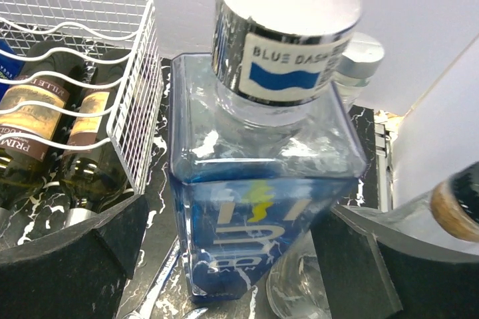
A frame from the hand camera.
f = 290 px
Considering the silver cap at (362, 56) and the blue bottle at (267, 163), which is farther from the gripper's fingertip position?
the silver cap

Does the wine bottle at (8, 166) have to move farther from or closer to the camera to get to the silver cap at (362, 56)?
closer

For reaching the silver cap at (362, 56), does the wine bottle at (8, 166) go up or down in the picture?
up

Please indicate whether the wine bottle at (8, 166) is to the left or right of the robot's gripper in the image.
left

